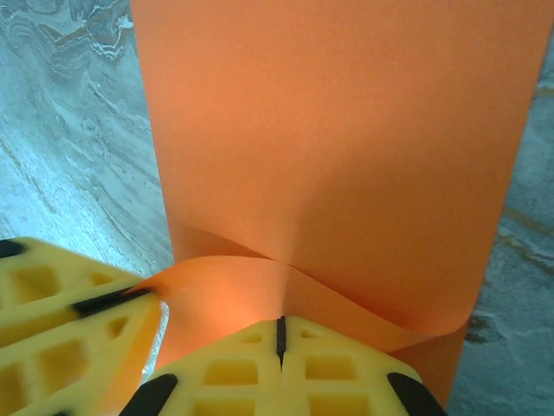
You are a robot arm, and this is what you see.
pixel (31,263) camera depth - 9.4 cm.
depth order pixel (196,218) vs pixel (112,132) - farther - Pixel (112,132).
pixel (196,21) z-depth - 8.1 cm.
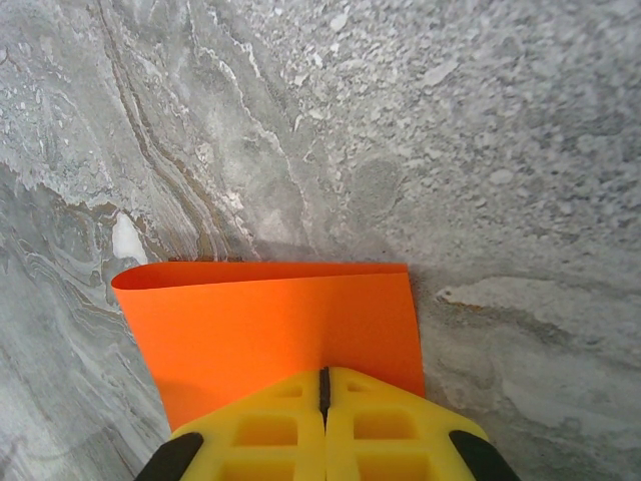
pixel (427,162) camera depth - 7.1 cm.
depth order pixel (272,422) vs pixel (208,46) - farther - Pixel (208,46).
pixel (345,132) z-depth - 7.9 cm.
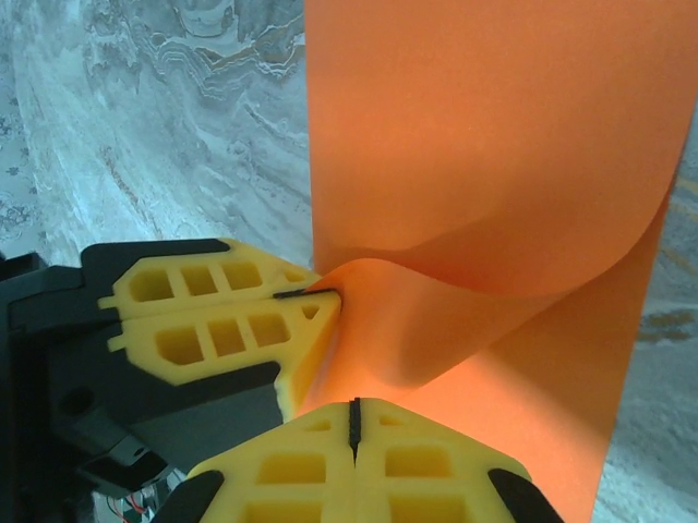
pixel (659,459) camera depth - 8.2 cm.
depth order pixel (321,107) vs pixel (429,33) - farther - Pixel (321,107).
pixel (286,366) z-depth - 10.8 cm.
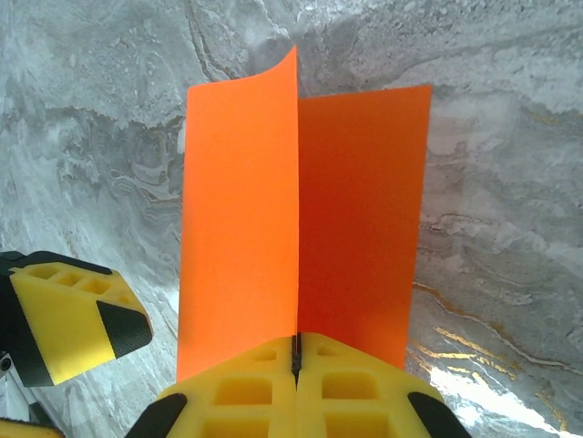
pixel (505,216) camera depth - 9.0 cm.
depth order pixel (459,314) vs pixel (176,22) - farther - Pixel (176,22).
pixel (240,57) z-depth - 15.1 cm.
